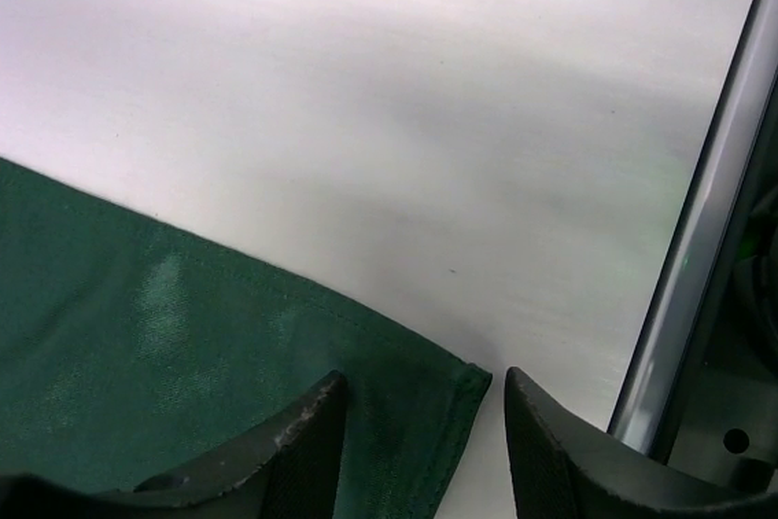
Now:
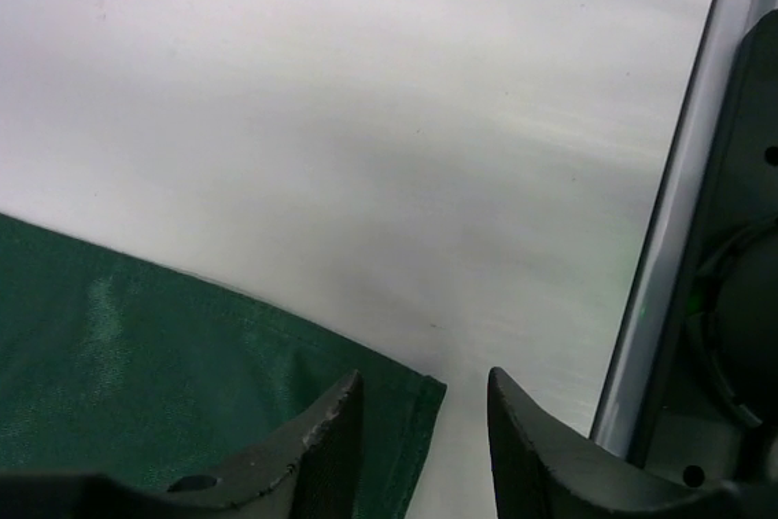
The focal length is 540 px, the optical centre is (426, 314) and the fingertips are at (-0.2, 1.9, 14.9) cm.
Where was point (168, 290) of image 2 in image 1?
[206, 262]
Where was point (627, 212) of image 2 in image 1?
[674, 147]
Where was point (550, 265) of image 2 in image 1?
[585, 209]
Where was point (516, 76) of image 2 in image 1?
out of view
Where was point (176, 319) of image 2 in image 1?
[210, 288]
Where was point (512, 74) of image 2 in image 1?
out of view
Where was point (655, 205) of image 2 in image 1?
[706, 139]
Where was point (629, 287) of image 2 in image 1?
[672, 233]
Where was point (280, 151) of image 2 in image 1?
[302, 95]
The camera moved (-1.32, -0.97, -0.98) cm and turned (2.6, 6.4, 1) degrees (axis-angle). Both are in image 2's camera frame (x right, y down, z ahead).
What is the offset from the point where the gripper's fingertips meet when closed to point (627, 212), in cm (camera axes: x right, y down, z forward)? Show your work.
In image 1: (674, 147)
Lens distortion: small
With the camera's turn undone = (674, 147) rotated by (-2.6, -6.4, -1) degrees = (599, 176)
Disparity in y = 176 - 212 = -36 px
Pixels from centre = 176 - 314 = -138 px
Depth = (focal length × move down - pixels from centre × move ahead) / disparity = (540 × (-0.97) - (-138) × (-0.98)) / (-36) = (-523.8 - 135.24) / (-36) = -659.04 / (-36) = 18.3 cm
Right of the camera = (x - centre x) × depth / focal length = (627 - 426) × 18.3 / 540 = 6.8 cm
Down from the camera = (y - centre y) × depth / focal length = (212 - 314) × 18.3 / 540 = -3.5 cm
From the fingertips = (right, down, depth) - fingertips = (6.8, -3.5, 18.3) - (-0.2, 1.9, 14.9) = (7.0, -5.4, 3.4) cm
Would closing now pinch that exact spot? no
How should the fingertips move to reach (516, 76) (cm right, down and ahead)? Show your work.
In image 1: out of view, so can't triangulate
Depth by eye ≈ 17.9 cm
Right of the camera = (x - centre x) × depth / focal length = (516 - 426) × 17.9 / 540 = 3.0 cm
Down from the camera = (y - centre y) × depth / focal length = (76 - 314) × 17.9 / 540 = -7.9 cm
From the fingertips = (right, down, depth) - fingertips = (3.0, -7.9, 17.9) - (-0.2, 1.9, 14.9) = (3.2, -9.8, 3.0) cm
Would closing now pinch that exact spot? no
